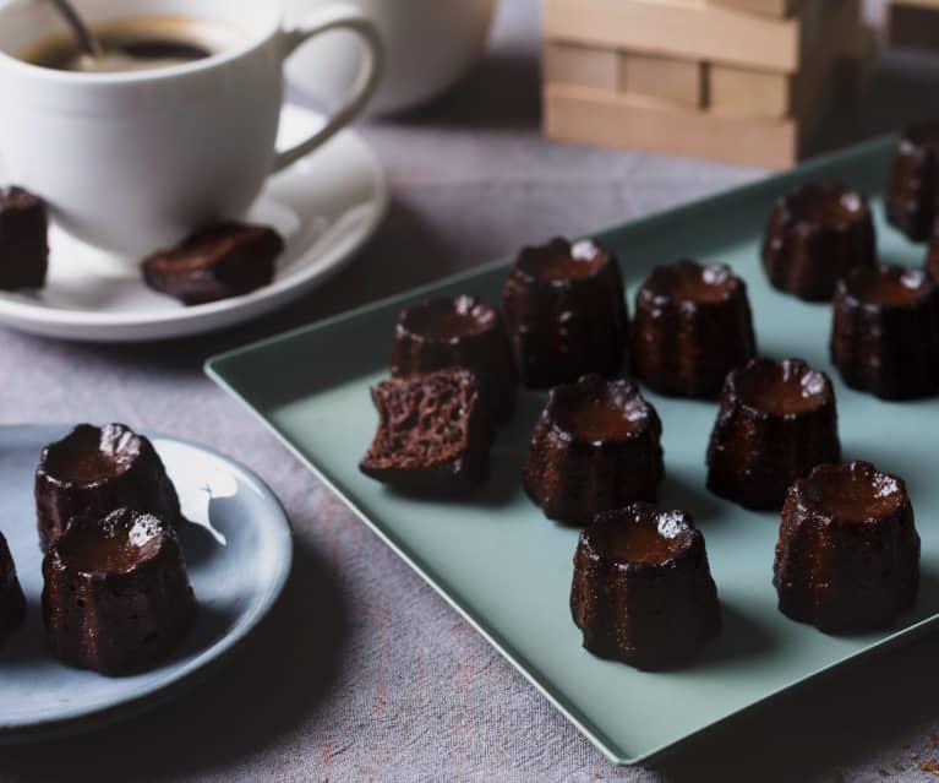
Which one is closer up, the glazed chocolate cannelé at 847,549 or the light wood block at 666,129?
the glazed chocolate cannelé
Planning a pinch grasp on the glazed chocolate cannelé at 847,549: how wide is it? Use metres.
Around 0.036 metres, I'd say.
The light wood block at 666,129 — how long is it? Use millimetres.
Estimated 74 millimetres.
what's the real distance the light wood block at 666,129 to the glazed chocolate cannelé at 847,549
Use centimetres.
Estimated: 23.1 centimetres.
